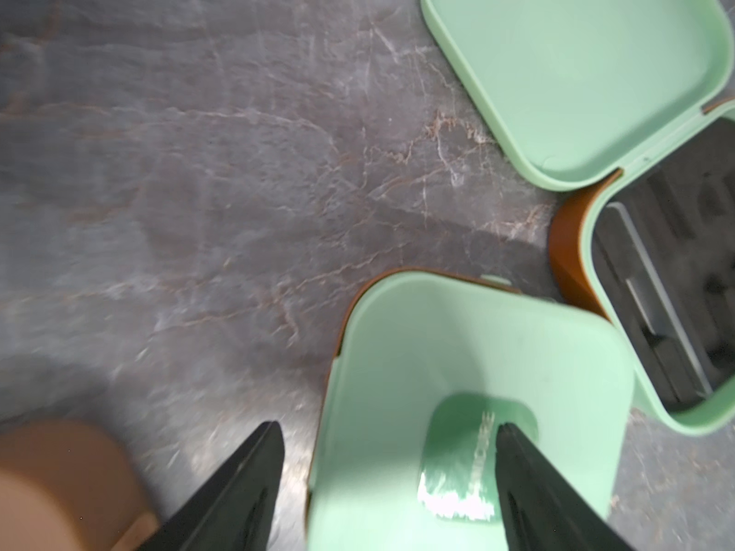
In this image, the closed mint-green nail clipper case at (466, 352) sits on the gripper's right.
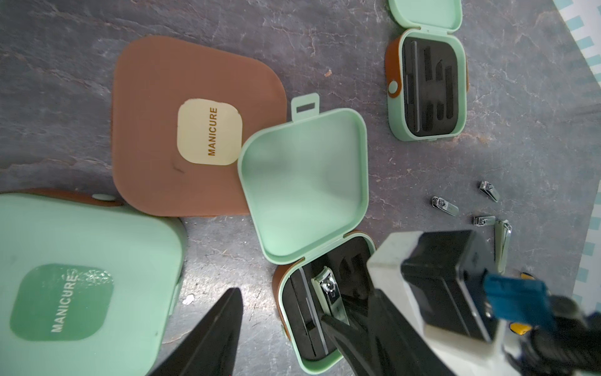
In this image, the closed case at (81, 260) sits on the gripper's left.
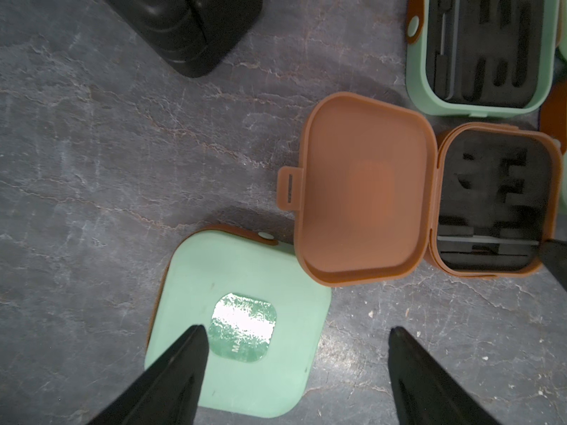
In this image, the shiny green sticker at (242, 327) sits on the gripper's left.
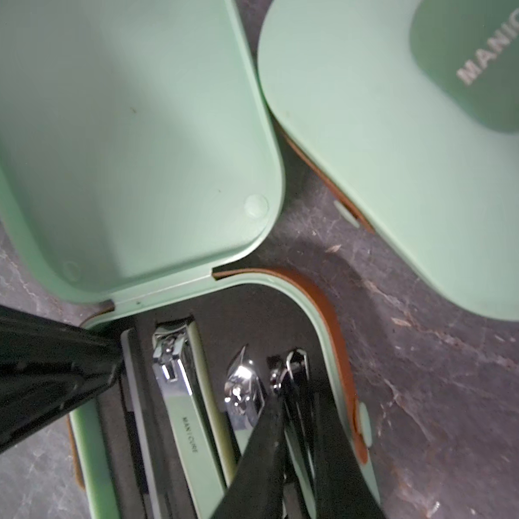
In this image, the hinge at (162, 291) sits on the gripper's left.
